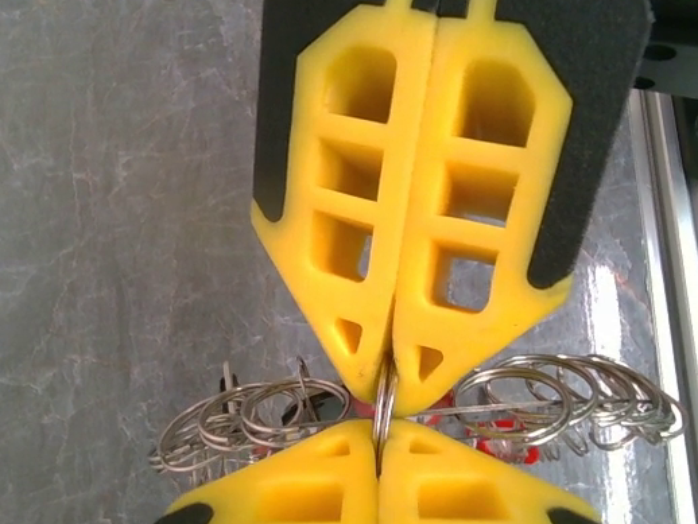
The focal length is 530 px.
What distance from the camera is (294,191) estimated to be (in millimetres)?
85

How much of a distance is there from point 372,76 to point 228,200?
0.271 m

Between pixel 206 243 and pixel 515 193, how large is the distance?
280 millimetres

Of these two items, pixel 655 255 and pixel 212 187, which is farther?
pixel 212 187

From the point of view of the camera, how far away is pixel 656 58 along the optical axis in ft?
0.335

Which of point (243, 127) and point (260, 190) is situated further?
point (243, 127)

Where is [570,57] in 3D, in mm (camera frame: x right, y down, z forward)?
(28, -26, 66)

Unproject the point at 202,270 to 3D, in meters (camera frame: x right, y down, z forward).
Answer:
(-0.088, 0.005, 0.324)

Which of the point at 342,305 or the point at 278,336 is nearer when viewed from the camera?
the point at 342,305

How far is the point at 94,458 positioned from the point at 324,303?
0.260 metres

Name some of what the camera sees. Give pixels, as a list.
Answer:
- keyring (384,410)

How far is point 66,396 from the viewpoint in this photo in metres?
0.303

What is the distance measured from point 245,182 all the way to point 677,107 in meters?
0.285

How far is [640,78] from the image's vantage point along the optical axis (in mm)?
112

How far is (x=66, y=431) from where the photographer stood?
29.5cm

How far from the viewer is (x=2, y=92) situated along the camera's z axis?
15.35 inches

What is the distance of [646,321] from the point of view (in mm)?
288

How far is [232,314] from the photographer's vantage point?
0.312 meters
